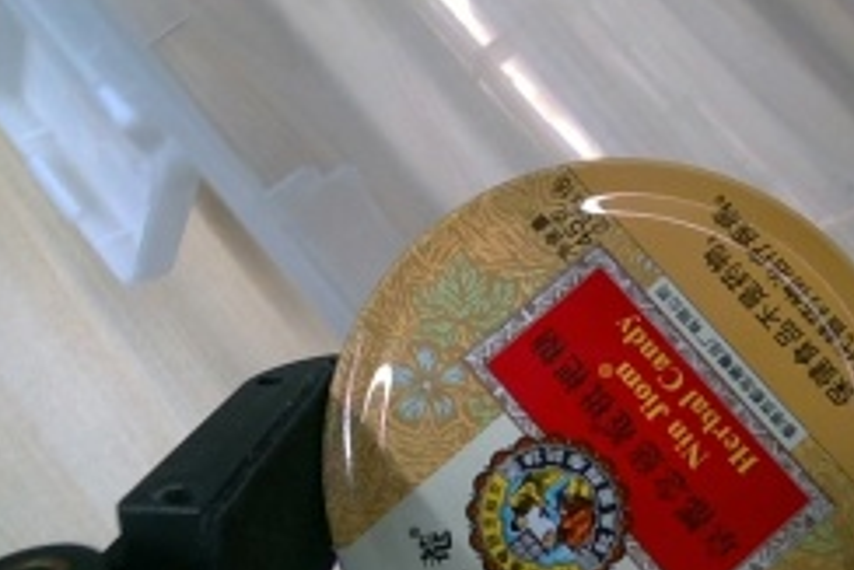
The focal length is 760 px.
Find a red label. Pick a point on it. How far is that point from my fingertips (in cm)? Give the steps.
Where the fingertips would meet: pixel (597, 390), depth ≈ 11.2 cm
Red label: pixel (593, 372), depth ≈ 8.2 cm
Ahead = object depth − fingertip depth = 8.2 − 11.2 = -3.0 cm
Right of the fingertips ≈ -0.3 cm
Down from the fingertips ≈ -0.4 cm
Total distance = √(ahead² + right² + down²) = √((-3.0)² + (-0.3)² + (-0.4)²) = 3.0 cm
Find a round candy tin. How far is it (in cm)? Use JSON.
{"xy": [628, 473], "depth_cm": 8.1}
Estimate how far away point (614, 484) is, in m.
0.08
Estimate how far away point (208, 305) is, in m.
0.24
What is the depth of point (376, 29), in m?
0.26
